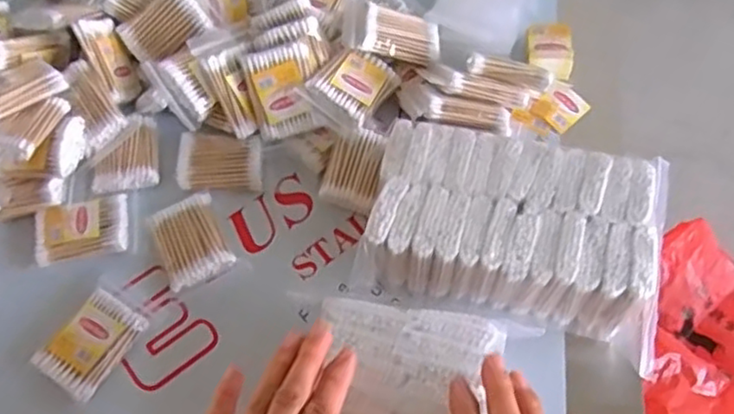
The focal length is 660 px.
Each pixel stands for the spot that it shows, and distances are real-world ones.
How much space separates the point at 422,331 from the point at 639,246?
0.536 feet

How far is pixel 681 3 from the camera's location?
48.75 inches

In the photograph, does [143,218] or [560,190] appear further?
[143,218]

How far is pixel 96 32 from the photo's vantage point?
1.939 ft

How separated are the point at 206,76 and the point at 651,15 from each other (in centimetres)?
92.2

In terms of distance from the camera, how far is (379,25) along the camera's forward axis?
593 millimetres

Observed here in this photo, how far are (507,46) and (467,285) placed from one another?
0.805 ft

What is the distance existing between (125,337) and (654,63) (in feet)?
3.219

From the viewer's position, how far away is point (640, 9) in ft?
3.891

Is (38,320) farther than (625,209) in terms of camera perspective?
Yes

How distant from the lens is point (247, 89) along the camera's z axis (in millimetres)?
577

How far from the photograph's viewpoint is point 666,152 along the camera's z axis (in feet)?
3.510

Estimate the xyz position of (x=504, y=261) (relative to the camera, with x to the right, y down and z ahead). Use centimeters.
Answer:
(9.6, 3.8, 45.2)

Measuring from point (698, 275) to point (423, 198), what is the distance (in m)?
0.601

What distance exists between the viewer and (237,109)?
580mm

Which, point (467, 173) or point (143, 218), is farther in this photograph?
point (143, 218)

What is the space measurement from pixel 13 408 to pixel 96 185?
18.9cm

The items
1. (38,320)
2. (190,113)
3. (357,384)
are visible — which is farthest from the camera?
(190,113)

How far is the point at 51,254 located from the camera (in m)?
0.544

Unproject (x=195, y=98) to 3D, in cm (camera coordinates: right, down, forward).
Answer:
(-14.8, -9.3, 58.2)

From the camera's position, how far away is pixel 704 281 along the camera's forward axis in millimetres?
914

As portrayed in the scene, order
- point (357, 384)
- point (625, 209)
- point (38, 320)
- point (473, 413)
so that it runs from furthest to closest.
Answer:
point (38, 320) > point (625, 209) > point (357, 384) > point (473, 413)

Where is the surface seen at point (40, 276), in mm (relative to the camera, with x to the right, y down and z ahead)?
(-263, 57, 538)
